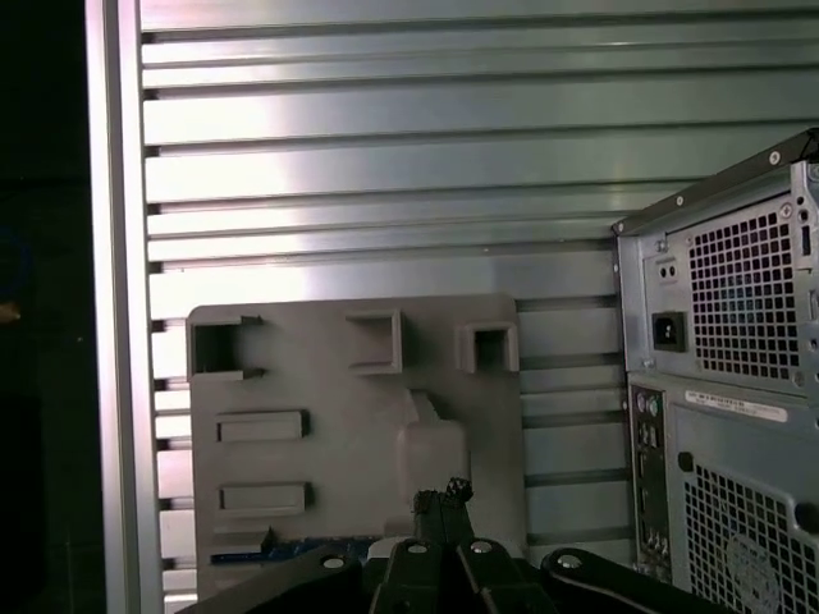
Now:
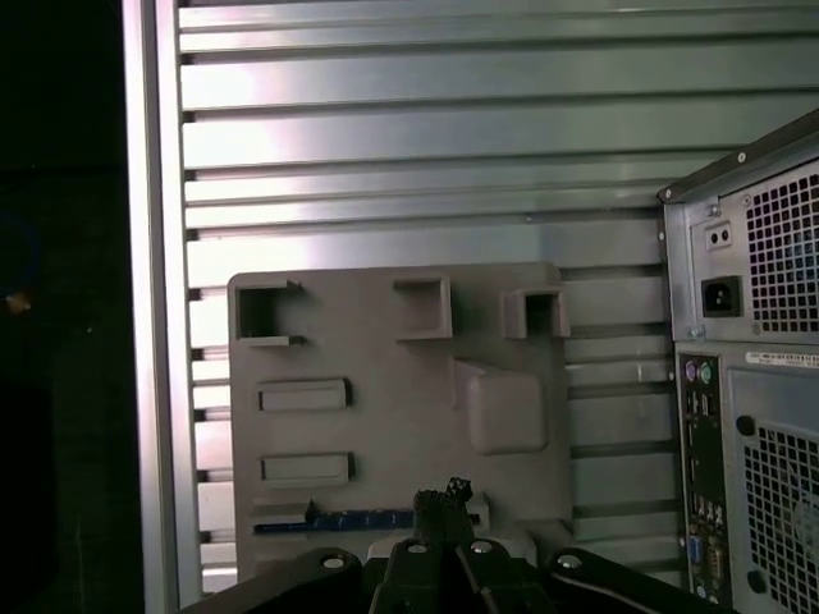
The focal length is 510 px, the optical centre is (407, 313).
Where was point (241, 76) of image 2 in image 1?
[202, 111]
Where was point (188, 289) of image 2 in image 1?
[151, 321]
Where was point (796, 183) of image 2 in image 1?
[729, 228]
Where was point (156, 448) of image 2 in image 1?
[119, 476]
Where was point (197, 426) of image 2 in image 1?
[160, 455]
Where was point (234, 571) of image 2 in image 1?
[194, 597]
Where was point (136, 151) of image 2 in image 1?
[99, 185]
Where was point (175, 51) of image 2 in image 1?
[139, 87]
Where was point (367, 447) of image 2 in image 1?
[324, 476]
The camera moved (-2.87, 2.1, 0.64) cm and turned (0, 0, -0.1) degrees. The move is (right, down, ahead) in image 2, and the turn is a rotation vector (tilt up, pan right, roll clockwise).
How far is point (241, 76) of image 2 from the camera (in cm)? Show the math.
Same point in image 1: (202, 111)
Lens distortion: small
Corrected for the turn = (202, 111) rotated by (0, 0, 0.1) degrees = (202, 111)
Disparity in x = 202 - 241 = -39 px
Pixels from centre = 202 - 407 = -205 px
Depth = (focal length · move right - pixels from centre · move ahead) / disparity = (510 · (-2.87) - (-205) · 0.64) / (-39) = (-1463.7 - (-131.2)) / (-39) = -1332.5 / (-39) = 34.2 cm
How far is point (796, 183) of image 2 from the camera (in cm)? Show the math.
Same point in image 1: (729, 228)
Lens distortion: small
Corrected for the turn = (729, 228) rotated by (0, 0, 0.1) degrees = (729, 229)
Disparity in x = 729 - 796 = -67 px
Pixels from centre = 729 - 407 = 322 px
Depth = (focal length · move right - pixels from centre · move ahead) / disparity = (510 · (-2.87) - 322 · 0.64) / (-67) = (-1463.7 - 206.08) / (-67) = -1669.78 / (-67) = 24.9 cm
